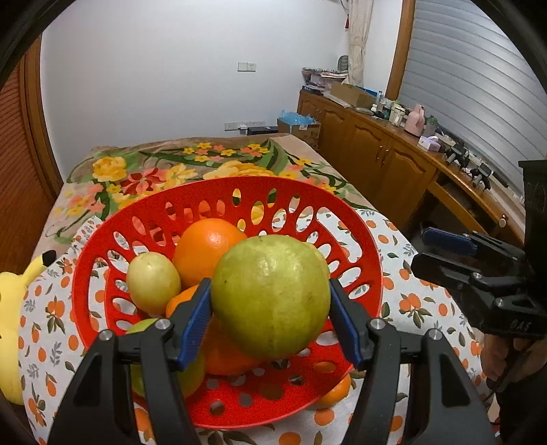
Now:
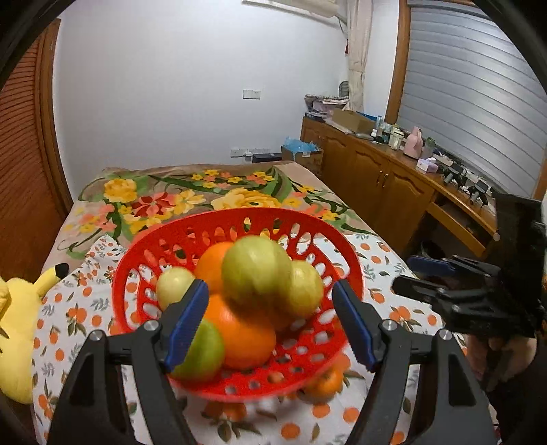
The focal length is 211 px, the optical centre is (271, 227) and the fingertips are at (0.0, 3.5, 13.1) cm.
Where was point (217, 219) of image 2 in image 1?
[202, 191]
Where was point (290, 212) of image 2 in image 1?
[289, 182]
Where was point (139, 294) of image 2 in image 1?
[108, 286]
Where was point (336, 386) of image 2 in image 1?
[343, 391]
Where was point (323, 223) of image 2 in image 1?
[329, 195]
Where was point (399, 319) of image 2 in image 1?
[409, 308]
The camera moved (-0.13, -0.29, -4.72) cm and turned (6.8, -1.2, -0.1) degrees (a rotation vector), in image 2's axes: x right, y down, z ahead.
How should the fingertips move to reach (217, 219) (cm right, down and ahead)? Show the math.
Same point in image 1: (202, 191)
Lens distortion: small
Without the rotation = (202, 191) rotated by (-6.8, 1.2, 0.1) degrees = (208, 216)
Disparity in x = 208 − 217 = -9 px, too small to triangulate
Depth ≈ 28.1 cm
Right of the camera = (x − centre x) × depth ÷ focal length = (217 − 271) × 28.1 ÷ 211 = -7.2 cm
Down from the camera = (y − centre y) × depth ÷ focal length = (219 − 227) × 28.1 ÷ 211 = -1.1 cm
Offset = (right, down, depth) − fingertips = (-7.2, -1.1, 28.1) − (0.0, 3.5, 13.1) = (-7.2, -4.6, 15.0) cm
Between the fingers? no
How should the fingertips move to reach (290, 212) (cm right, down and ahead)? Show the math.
Same point in image 1: (289, 182)
Lens distortion: small
Without the rotation = (289, 182) rotated by (-6.8, 1.2, 0.1) degrees = (293, 208)
Disparity in y = 208 − 212 = -4 px, too small to triangulate
Depth ≈ 27.7 cm
Right of the camera = (x − centre x) × depth ÷ focal length = (290 − 271) × 27.7 ÷ 211 = 2.5 cm
Down from the camera = (y − centre y) × depth ÷ focal length = (212 − 227) × 27.7 ÷ 211 = -2.0 cm
Offset = (right, down, depth) − fingertips = (2.5, -2.0, 27.7) − (0.0, 3.5, 13.1) = (2.5, -5.5, 14.6) cm
Between the fingers? no
